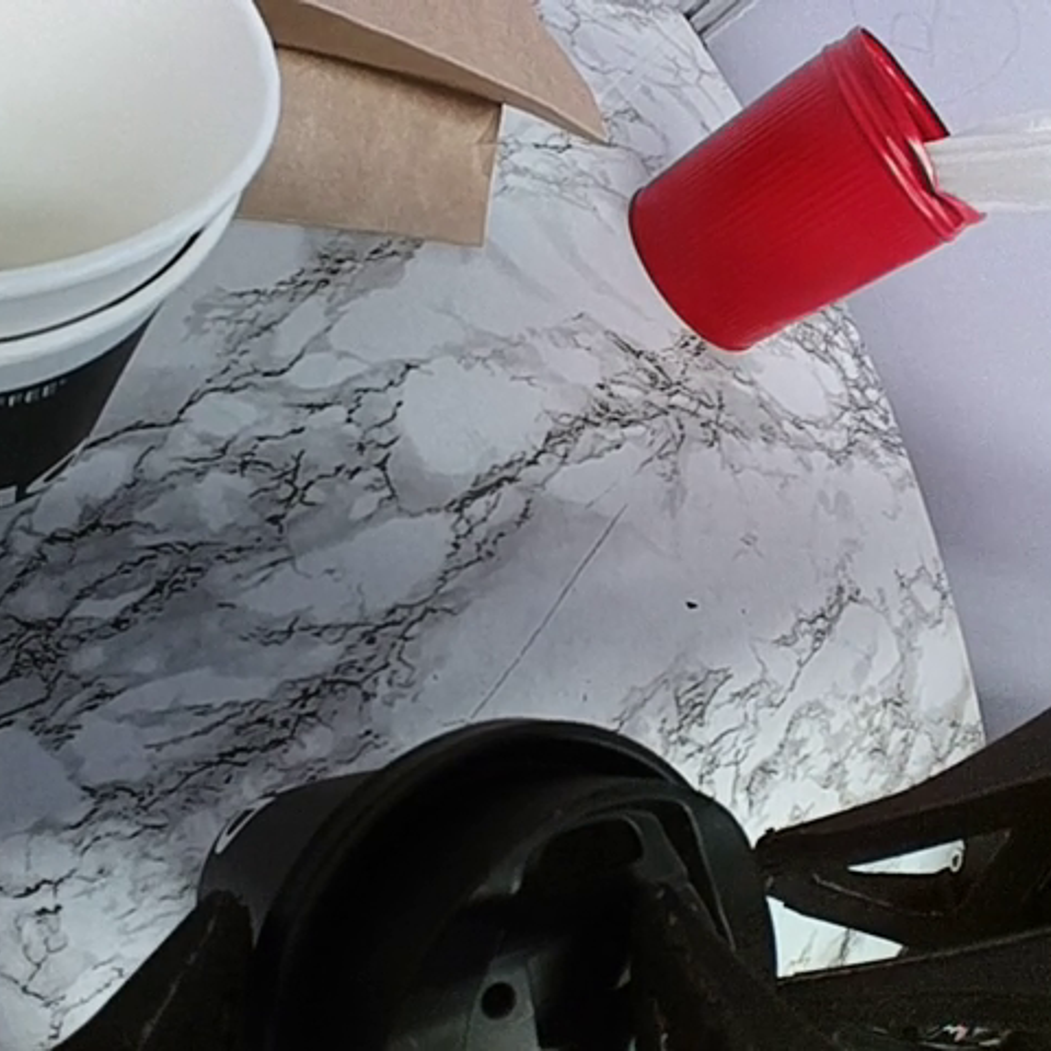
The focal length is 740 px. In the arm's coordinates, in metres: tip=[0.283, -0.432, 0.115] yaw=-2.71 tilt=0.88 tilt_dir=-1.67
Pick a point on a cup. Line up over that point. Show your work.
Cup: at (809, 195)
Spot straight below the gripper: (438, 924)
Error right in the image ≈ 0.196 m
Error up in the image ≈ 0.241 m
Image right, in the arm's axes = (cos(yaw), sin(yaw)) = (cos(-2.71), sin(-2.71)) = (-0.908, -0.418)
Image up, in the arm's axes = (-sin(yaw), cos(yaw)) = (0.418, -0.908)
Move = error right × image right + error up × image up = 0.196 × (-0.908, -0.418) + 0.241 × (0.418, -0.908) = (-0.077, -0.301) m
Target = tip + move = (0.283, -0.432) + (-0.077, -0.301) = (0.206, -0.733) m
Distance to move = √((-0.077)² + (-0.301)²) = 0.311 m
Already lined up (within 0.02 m)? 0.311 ≥ 0.02, so no
